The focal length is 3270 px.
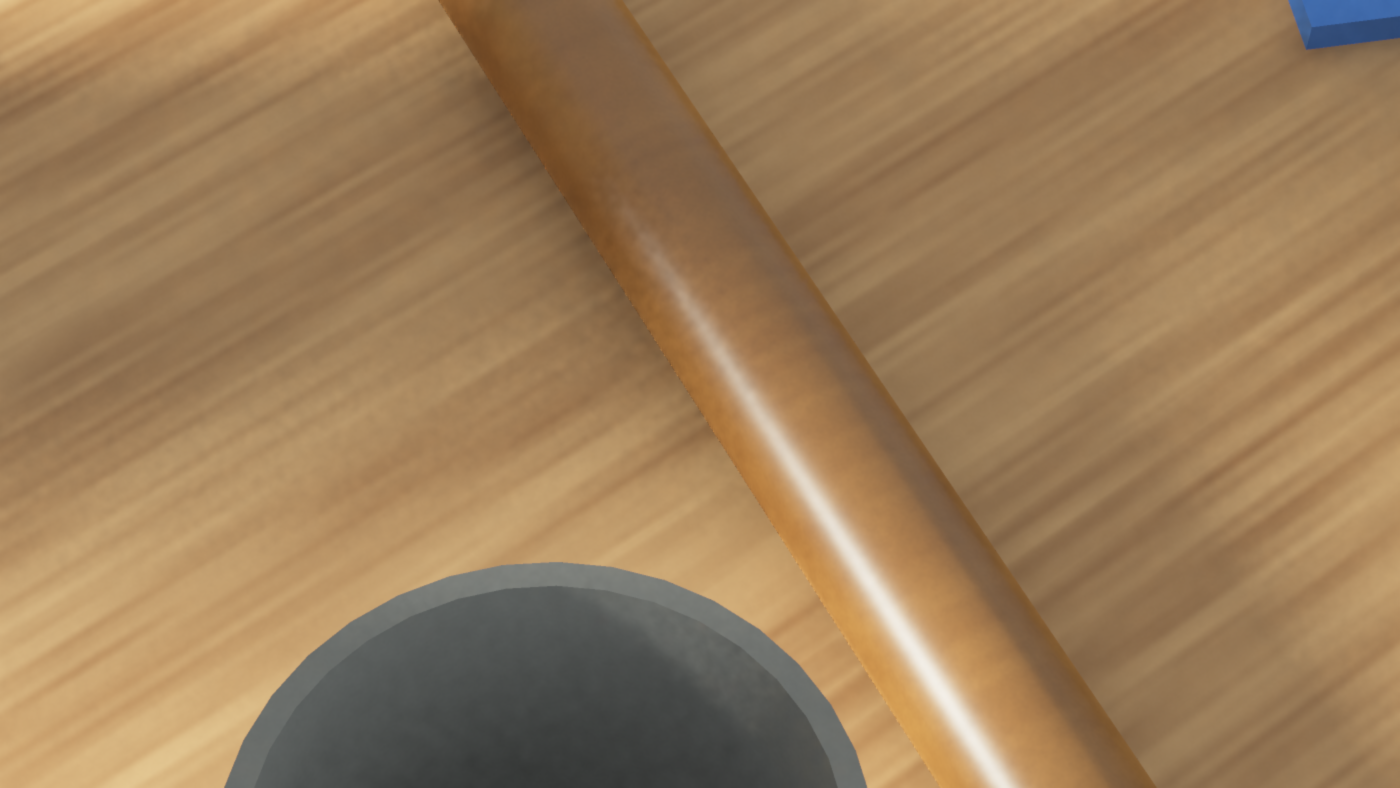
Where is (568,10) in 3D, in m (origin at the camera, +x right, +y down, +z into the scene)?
(-0.021, -0.060, 0.512)

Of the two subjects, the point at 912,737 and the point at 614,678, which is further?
the point at 912,737

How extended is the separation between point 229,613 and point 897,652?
0.327ft

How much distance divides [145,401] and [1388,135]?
0.204 m

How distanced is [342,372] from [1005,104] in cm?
11.8

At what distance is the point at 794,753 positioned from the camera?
34.9cm

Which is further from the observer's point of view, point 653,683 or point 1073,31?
point 1073,31

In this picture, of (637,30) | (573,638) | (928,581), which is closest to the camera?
(573,638)

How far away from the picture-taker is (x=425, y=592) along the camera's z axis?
350 mm

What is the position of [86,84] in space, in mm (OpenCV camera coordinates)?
(-100, -51, 535)

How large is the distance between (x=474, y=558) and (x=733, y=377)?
47 mm

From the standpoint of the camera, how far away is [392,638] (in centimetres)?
34.9

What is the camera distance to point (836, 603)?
0.464 meters

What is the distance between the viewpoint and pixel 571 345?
50.7 centimetres

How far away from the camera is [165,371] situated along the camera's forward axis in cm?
50.3

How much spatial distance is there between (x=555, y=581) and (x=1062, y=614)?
0.484 feet

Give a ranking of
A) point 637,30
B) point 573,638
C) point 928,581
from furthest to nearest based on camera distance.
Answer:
1. point 637,30
2. point 928,581
3. point 573,638

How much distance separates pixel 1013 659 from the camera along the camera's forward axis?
44.7cm

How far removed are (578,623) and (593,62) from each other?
6.64 inches

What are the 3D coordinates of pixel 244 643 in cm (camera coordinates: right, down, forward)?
(-6.6, 3.6, 47.6)

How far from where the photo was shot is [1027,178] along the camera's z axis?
20.73 inches

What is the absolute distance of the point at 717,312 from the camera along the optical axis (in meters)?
0.481
